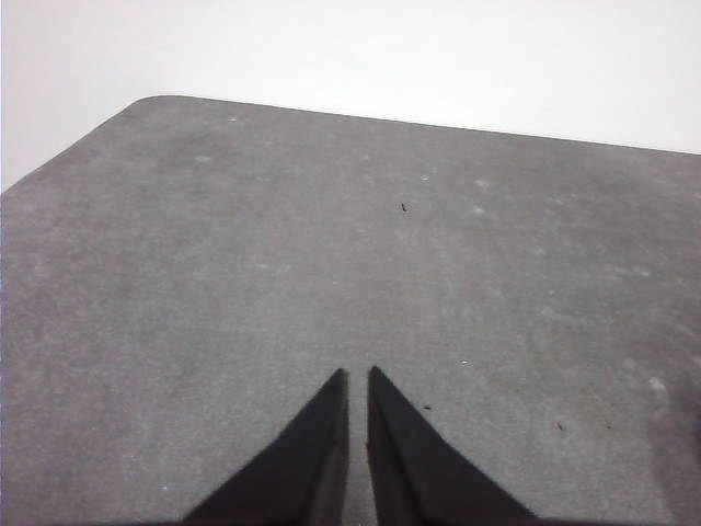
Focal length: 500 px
1. When you look at this picture and think about how far things are from the camera, which would you say is nearer, the surface at (436,335) or the surface at (188,101)?
The surface at (436,335).
2. The surface at (677,244) farther than the surface at (391,373) by in cm?
18.2 cm.
3. Length of the straight line joining the surface at (306,350) and the surface at (366,77) in cm?
47.5 cm.
